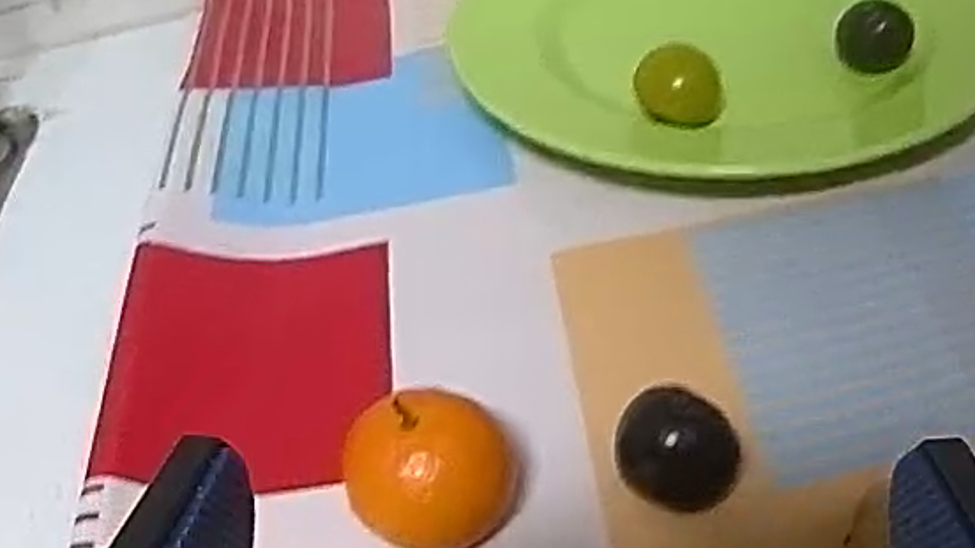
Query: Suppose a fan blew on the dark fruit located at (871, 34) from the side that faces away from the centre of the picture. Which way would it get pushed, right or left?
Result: left
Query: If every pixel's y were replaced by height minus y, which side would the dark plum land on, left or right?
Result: right
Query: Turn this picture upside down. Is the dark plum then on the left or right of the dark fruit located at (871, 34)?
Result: right
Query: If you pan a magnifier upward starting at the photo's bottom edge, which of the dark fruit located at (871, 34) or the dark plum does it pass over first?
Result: the dark plum
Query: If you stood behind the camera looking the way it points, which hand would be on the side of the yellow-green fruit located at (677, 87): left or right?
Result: right
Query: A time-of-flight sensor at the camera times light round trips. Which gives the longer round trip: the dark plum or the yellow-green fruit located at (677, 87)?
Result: the yellow-green fruit
